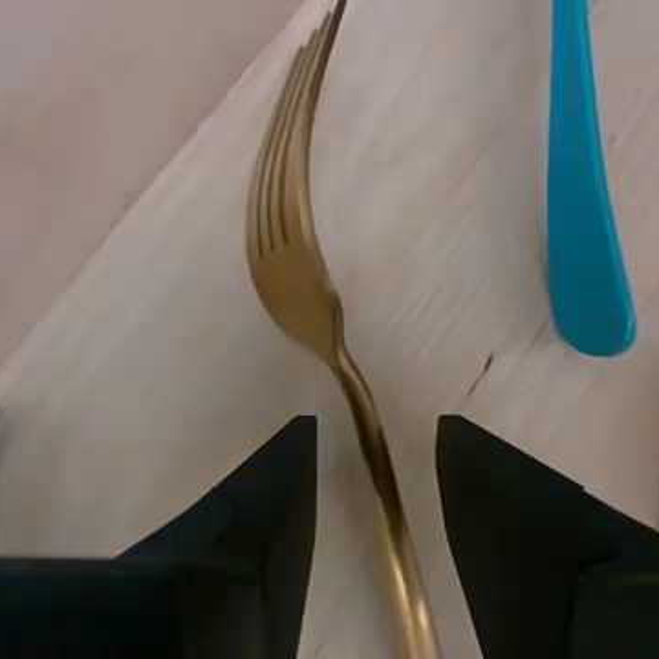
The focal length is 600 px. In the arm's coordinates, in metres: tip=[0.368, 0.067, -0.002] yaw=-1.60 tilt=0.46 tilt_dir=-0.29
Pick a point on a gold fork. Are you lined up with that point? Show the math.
Gold fork: pixel (319, 295)
Going straight down, the gripper lands at: (369, 437)
Offset right in the image ≈ -0.011 m
Offset up in the image ≈ 0.026 m
Image right, in the arm's axes = (cos(yaw), sin(yaw)) = (cos(-1.60), sin(-1.60)) = (-0.029, -1.000)
Image up, in the arm's axes = (-sin(yaw), cos(yaw)) = (1.000, -0.029)
Move = offset right × image right + offset up × image up = -0.011 × (-0.029, -1.000) + 0.026 × (1.000, -0.029) = (0.026, 0.010) m
New position = tip + move = (0.368, 0.067) + (0.026, 0.010) = (0.394, 0.077) m
Length of the move = √(0.026² + 0.010²) = 0.028 m
Lined up (within 0.02 m)? 0.028 ≥ 0.02, so no
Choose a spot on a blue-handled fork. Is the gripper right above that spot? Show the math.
Blue-handled fork: pixel (581, 183)
Going straight down, the gripper lands at: (369, 437)
Offset right in the image ≈ 0.038 m
Offset up in the image ≈ 0.047 m
Image right, in the arm's axes = (cos(yaw), sin(yaw)) = (cos(-1.60), sin(-1.60)) = (-0.029, -1.000)
Image up, in the arm's axes = (-sin(yaw), cos(yaw)) = (1.000, -0.029)
Move = offset right × image right + offset up × image up = 0.038 × (-0.029, -1.000) + 0.047 × (1.000, -0.029) = (0.046, -0.039) m
New position = tip + move = (0.368, 0.067) + (0.046, -0.039) = (0.414, 0.028) m
Length of the move = √(0.046² + (-0.039)²) = 0.060 m
Lined up (within 0.02 m)? 0.060 ≥ 0.02, so no
